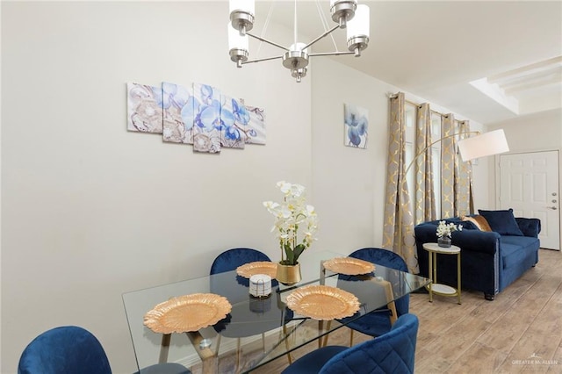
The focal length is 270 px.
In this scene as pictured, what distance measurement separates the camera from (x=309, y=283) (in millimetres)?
1606

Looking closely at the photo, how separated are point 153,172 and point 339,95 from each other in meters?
2.29

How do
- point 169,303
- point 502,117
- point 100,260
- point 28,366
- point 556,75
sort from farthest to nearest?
1. point 502,117
2. point 556,75
3. point 100,260
4. point 169,303
5. point 28,366

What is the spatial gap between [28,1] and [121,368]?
219 cm

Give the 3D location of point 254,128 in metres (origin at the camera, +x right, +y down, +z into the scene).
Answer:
(-0.22, -0.49, 2.26)

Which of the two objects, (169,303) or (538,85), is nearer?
(169,303)

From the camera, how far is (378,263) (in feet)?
6.86

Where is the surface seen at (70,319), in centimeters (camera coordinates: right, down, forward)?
(-121, 76, 156)

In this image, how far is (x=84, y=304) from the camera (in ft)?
5.23

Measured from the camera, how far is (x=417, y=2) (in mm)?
2148

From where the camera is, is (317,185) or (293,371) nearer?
(293,371)

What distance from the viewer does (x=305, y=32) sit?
102 inches

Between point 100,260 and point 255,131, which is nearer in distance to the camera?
point 100,260

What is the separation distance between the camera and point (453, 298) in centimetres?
322

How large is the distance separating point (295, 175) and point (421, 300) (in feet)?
7.12

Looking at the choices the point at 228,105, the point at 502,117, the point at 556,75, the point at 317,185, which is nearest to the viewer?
the point at 228,105

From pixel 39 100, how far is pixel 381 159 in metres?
3.51

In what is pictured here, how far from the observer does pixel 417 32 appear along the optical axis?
2551mm

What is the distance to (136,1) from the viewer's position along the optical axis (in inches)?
68.6

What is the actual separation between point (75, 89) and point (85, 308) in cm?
128

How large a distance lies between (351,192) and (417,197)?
4.70 ft

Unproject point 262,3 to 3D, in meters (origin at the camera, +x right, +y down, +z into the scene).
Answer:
(-0.14, -1.45, 2.14)

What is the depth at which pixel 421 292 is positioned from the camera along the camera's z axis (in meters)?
3.38
